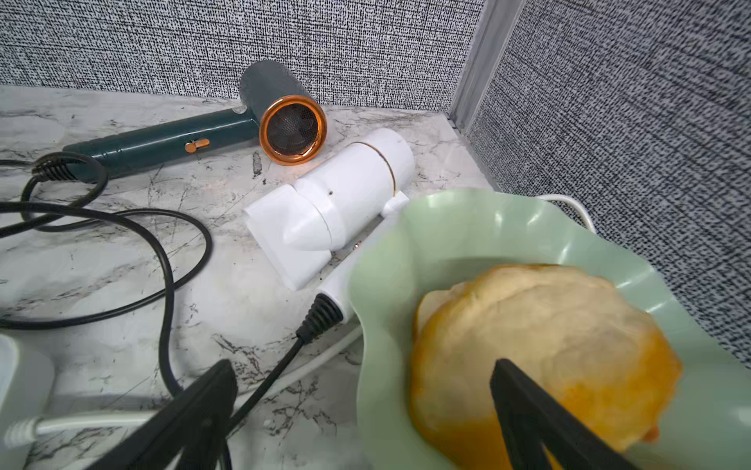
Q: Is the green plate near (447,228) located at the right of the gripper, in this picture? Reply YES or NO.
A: YES.
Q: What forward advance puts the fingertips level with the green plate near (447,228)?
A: 0.14 m.
